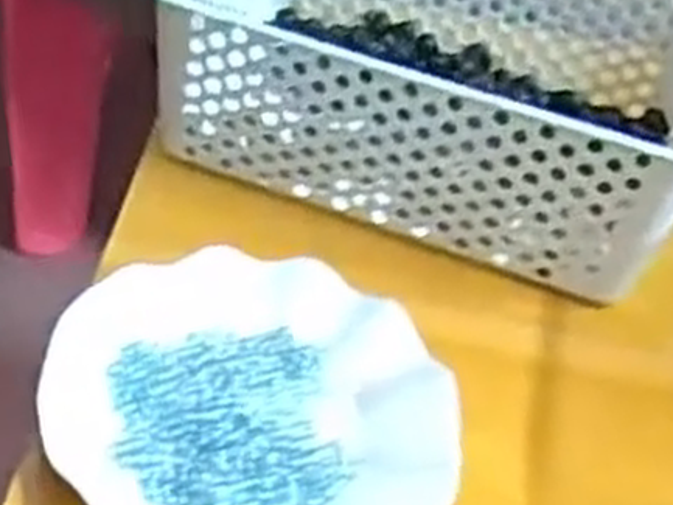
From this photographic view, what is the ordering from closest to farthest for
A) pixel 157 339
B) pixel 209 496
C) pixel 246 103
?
pixel 209 496 < pixel 157 339 < pixel 246 103

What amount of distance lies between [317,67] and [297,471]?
0.201 meters

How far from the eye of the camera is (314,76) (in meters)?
0.628

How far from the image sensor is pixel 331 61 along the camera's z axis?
0.620 m

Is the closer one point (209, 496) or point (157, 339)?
point (209, 496)

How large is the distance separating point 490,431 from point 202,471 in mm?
148

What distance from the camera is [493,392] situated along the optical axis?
62.2cm

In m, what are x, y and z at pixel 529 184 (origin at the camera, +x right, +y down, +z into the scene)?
(0.093, -0.033, 0.631)

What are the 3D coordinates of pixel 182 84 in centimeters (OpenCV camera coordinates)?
(-8.3, -9.0, 66.7)

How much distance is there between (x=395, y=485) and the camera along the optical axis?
542 millimetres

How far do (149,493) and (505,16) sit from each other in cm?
40.3

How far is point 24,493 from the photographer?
0.528m

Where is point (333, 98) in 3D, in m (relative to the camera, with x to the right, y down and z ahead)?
(-0.002, -0.077, 0.633)

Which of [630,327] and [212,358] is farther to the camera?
[630,327]

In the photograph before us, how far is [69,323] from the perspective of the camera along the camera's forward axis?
1.874 feet

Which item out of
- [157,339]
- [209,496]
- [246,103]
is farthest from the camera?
[246,103]

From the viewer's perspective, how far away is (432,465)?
547 mm

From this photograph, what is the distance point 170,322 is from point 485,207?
0.572 ft

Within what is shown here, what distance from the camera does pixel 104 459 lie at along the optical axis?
527 mm

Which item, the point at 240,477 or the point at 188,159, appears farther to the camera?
the point at 188,159

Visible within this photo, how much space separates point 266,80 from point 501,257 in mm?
156

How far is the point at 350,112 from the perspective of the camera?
0.636 m

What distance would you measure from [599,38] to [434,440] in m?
0.327
